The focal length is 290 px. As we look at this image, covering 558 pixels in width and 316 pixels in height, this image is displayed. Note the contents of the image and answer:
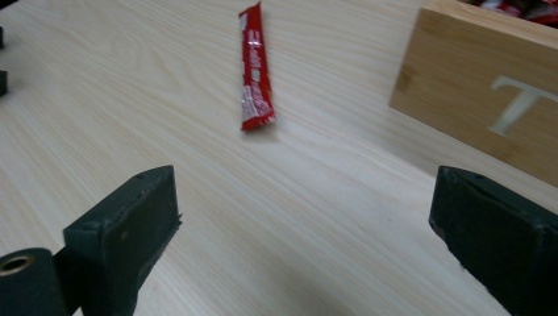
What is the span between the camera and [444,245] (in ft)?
0.499

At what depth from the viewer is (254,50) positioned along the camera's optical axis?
239mm

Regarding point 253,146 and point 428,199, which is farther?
point 253,146

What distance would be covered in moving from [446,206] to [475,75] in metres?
0.102

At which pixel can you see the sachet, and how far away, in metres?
(255, 69), 0.226 metres

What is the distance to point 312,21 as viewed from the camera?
0.266 meters

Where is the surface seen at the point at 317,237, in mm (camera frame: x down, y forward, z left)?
(45, 162, -22)

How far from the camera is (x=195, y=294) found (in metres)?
0.153

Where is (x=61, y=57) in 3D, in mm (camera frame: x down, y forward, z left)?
(-100, 283, 216)

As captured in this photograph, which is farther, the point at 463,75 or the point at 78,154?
the point at 78,154

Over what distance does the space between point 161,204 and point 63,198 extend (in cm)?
16.4

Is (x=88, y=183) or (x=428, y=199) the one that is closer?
(x=428, y=199)

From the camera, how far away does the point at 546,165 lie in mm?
157

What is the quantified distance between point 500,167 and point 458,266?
2.76 inches

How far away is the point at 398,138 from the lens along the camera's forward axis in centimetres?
19.0

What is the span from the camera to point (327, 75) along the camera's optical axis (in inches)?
8.95

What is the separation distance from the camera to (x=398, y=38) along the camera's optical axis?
0.241 m

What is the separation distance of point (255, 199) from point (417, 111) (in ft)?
0.401
